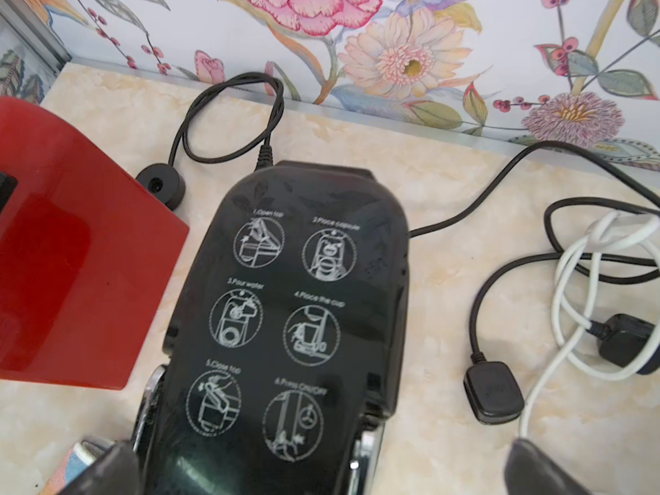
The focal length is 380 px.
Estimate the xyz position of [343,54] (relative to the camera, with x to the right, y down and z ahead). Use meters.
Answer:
(0.014, -0.205, 0.433)

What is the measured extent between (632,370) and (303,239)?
322 millimetres

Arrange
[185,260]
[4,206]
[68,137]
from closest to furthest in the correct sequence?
[4,206] → [68,137] → [185,260]

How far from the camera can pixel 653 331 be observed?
1.049 feet

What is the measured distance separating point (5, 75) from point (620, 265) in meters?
0.811

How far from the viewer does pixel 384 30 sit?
0.390 m

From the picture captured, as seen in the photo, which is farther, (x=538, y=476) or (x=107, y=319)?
(x=107, y=319)

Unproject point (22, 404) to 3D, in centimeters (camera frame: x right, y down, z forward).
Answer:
(-32.8, 15.6, 39.0)

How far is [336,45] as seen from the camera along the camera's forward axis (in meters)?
0.425

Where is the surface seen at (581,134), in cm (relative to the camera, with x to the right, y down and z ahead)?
(28.1, -11.8, 43.0)

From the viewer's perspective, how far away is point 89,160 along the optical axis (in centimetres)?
29.9

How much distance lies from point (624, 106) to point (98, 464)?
49.1 cm

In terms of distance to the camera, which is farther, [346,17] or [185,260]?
[185,260]

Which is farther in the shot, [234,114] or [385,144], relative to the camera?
[234,114]

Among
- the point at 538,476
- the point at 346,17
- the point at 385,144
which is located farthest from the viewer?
the point at 385,144

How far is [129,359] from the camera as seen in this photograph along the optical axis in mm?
378

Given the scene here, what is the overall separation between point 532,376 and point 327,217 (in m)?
0.296

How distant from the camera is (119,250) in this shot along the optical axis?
1.132 ft

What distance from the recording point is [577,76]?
1.219 feet

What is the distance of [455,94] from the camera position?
0.433 m

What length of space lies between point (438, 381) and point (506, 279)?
12.2cm

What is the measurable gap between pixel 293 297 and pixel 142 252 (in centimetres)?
27.8

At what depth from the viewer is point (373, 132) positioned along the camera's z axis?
18.59 inches
